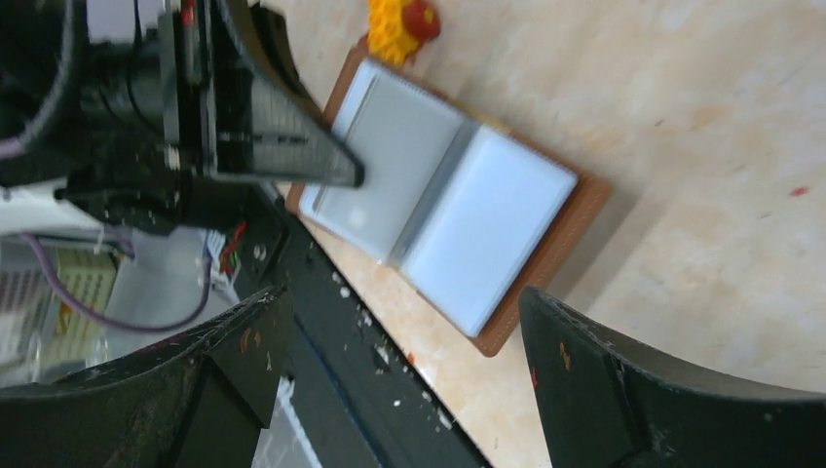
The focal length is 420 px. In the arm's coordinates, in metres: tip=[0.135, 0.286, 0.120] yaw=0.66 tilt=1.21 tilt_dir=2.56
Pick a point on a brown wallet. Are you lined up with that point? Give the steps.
Brown wallet: at (583, 205)
Going straight down, the gripper lands at: (537, 308)
Gap right in the image: about 0.039 m
Gap up in the image: about 0.044 m
Image right, in the arm's axes = (cos(yaw), sin(yaw)) = (cos(0.66), sin(0.66)) = (0.790, 0.613)
Image up, in the arm's axes = (-sin(yaw), cos(yaw)) = (-0.613, 0.790)
Move = gap right * image right + gap up * image up = 0.039 * (0.790, 0.613) + 0.044 * (-0.613, 0.790) = (0.004, 0.059) m
Target = tip + move = (0.135, 0.286) + (0.004, 0.059) = (0.139, 0.345) m
Length of the move = sqrt(0.004^2 + 0.059^2) = 0.059 m
Lined up (within 0.02 m)? 0.059 >= 0.02, so no
